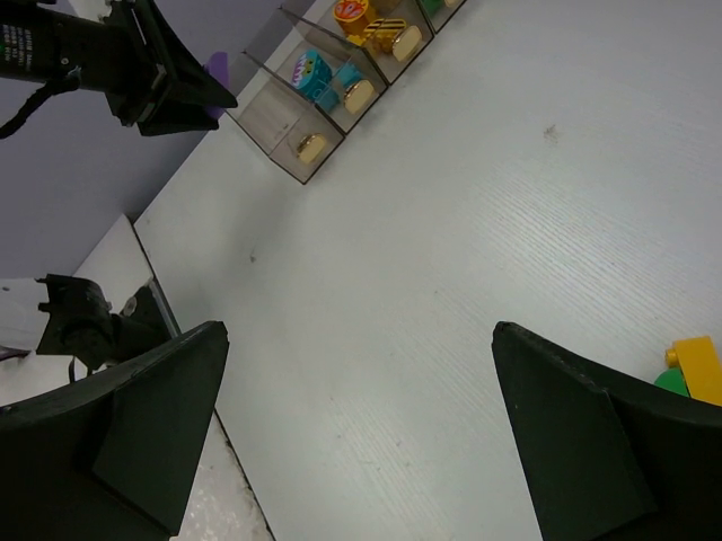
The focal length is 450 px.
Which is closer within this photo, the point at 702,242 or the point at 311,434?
the point at 702,242

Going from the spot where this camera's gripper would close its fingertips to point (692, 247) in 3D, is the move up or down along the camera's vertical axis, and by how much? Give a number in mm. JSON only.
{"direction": "up", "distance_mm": 36}

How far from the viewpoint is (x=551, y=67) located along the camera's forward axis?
0.42m

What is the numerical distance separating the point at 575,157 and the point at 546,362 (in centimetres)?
32.8

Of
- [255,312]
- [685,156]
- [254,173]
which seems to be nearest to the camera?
[685,156]

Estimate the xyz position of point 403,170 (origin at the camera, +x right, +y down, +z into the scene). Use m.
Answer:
(0.049, -0.104, 0.471)

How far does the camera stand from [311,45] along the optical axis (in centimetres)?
64.6

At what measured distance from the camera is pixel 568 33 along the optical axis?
42.5 centimetres

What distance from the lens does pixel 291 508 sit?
0.40m

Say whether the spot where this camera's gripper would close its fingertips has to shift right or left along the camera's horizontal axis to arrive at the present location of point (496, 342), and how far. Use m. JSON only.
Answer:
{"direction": "right", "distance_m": 0.046}

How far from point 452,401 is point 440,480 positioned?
0.06m

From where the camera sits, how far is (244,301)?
0.53 metres

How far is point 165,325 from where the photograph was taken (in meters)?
0.58

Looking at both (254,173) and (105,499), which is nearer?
(105,499)

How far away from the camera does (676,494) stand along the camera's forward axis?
61 millimetres

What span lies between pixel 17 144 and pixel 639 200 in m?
0.76

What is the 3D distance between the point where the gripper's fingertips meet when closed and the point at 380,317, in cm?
27.5

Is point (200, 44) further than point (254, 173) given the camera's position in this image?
Yes

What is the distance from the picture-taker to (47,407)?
79mm

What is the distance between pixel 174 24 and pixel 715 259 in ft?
2.30

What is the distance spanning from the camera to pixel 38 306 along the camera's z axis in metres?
0.45

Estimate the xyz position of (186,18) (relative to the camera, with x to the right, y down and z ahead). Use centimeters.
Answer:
(-24.7, -36.3, 63.8)

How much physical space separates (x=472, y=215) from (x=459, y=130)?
0.10 meters

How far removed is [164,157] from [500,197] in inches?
22.71

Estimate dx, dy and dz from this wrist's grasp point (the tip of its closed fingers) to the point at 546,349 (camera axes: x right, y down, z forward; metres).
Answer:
(0.047, 0.000, -0.038)

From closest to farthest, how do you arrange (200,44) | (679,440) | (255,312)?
(679,440), (255,312), (200,44)

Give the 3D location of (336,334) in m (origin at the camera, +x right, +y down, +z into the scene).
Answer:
(-0.020, 0.065, 0.441)
